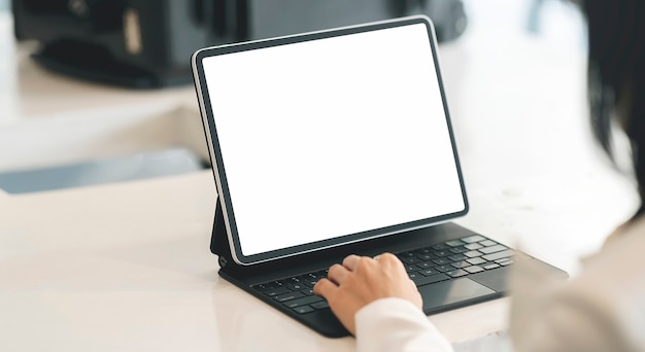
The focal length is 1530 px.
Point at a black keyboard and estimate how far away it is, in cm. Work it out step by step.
Position in the image: (414, 266)
Opposite edges: (253, 288), (511, 249)
Span in pixels = sqrt((511 - 253)^2 + (288 - 249)^2) = 261 px
Physical span: about 25.0 cm
Depth = focal length * physical span / span in pixels = 1530 * 25.0 / 261 = 146.6 cm
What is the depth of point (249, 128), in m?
1.463
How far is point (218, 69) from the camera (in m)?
1.455
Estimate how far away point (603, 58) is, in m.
1.021
